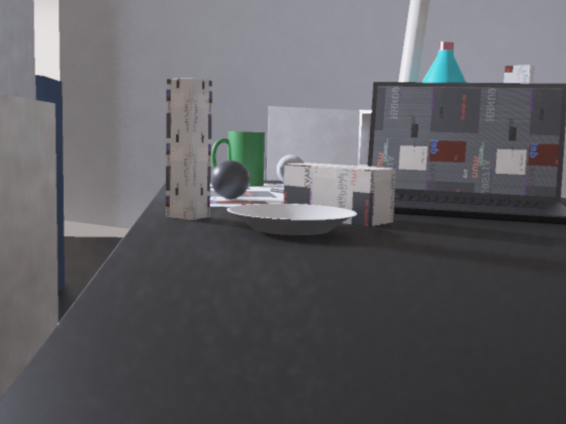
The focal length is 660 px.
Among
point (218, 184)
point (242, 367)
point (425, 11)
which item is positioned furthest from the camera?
point (425, 11)

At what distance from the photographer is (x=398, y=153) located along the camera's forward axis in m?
1.209

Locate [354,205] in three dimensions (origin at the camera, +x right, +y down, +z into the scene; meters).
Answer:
(0.092, -0.009, 0.853)

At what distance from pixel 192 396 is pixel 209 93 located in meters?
0.622

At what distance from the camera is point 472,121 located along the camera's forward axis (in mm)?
1177

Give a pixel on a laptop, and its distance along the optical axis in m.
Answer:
(473, 148), 1.174 m

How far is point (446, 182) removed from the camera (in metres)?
1.185

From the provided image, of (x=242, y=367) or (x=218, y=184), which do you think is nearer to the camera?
(x=242, y=367)

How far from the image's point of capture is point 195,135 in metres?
0.847

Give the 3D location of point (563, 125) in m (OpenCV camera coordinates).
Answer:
(0.484, -0.149, 1.136)

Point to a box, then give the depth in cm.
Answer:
[344, 190], 86.1 cm

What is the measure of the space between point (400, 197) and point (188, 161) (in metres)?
0.432

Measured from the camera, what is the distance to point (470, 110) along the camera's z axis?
3.866 feet

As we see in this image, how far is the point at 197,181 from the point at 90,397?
0.585 m

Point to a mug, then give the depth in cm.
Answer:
[246, 153], 137.5 cm

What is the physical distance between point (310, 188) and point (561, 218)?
35.9cm

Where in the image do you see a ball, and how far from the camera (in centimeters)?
[229, 180], 108.9 centimeters

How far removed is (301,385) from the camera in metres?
0.308

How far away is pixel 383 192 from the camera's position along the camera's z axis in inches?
34.02

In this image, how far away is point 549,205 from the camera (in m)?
1.071
